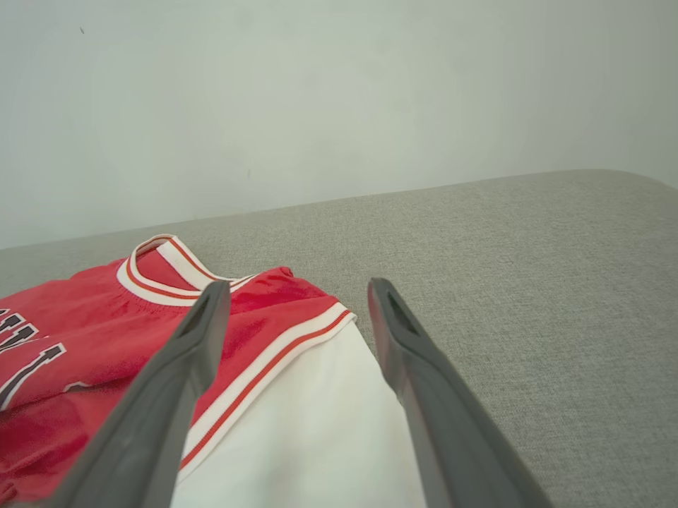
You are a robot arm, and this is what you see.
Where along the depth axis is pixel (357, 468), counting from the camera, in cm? about 14.9 cm
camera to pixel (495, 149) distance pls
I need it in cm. about 59.4 cm
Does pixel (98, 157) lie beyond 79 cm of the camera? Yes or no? no
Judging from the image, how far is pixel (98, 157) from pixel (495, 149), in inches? about 26.4 in
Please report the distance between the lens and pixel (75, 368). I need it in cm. about 17.1 cm
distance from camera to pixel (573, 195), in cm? about 36.8 cm
